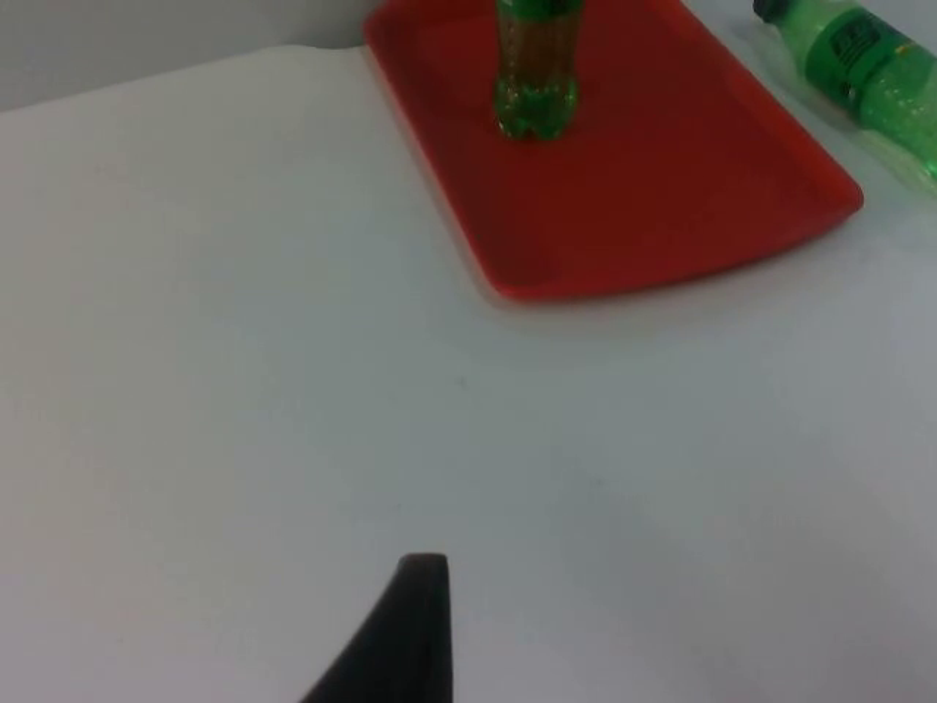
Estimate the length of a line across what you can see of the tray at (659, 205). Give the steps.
Real size ≈ 27.4 cm
Edge pixels: (422, 150), (824, 150)
Apparent size = 824 - 422 = 402 px
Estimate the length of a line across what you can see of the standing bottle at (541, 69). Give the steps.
Real size ≈ 5.2 cm
Edge pixels: (497, 68), (573, 70)
Apparent size = sqrt((573 - 497)^2 + (70 - 68)^2) = 76 px
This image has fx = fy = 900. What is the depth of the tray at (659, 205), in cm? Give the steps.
Depth = focal length * real size / apparent size = 900 * 27.4 / 402 = 61.3 cm
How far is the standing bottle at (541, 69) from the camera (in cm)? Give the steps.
Depth = focal length * real size / apparent size = 900 * 5.2 / 76 = 61.6 cm
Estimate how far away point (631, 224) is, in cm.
58.4
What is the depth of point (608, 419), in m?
0.487
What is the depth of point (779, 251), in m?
0.573
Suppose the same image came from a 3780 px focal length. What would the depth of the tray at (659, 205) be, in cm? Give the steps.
Depth = focal length * real size / apparent size = 3780 * 27.4 / 402 = 257.6 cm
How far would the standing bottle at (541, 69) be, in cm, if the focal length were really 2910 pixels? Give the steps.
Depth = focal length * real size / apparent size = 2910 * 5.2 / 76 = 199.1 cm
